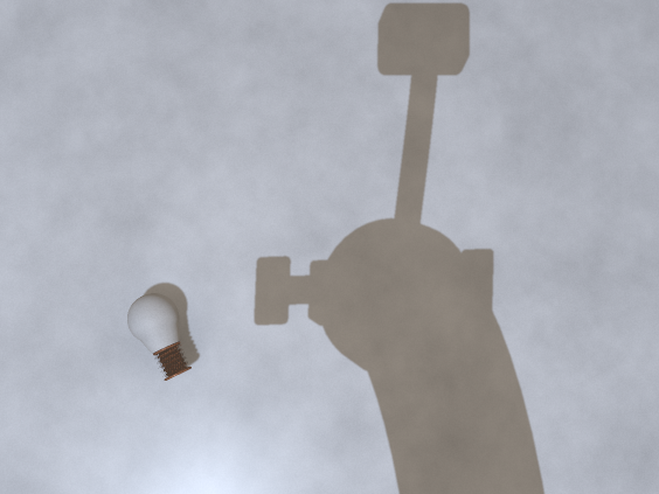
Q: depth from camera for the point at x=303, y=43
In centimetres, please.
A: 36.7 cm
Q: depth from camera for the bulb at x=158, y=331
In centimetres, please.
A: 31.5 cm
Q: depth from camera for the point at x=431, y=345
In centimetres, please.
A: 34.8 cm
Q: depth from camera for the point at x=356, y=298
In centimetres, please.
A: 34.9 cm
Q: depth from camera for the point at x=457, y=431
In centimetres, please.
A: 34.3 cm
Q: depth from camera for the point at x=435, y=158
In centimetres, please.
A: 36.3 cm
